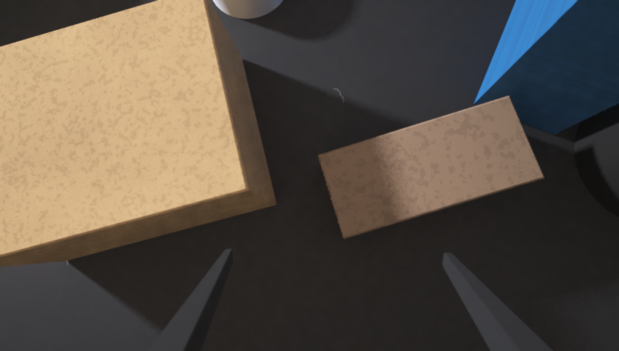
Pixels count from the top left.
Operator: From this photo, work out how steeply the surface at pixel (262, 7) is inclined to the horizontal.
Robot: 90 degrees
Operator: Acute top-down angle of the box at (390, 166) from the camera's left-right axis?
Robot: 17 degrees
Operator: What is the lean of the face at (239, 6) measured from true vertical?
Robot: 0 degrees
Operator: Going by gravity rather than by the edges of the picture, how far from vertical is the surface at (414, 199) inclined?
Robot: 90 degrees
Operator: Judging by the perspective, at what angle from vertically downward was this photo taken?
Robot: 11 degrees
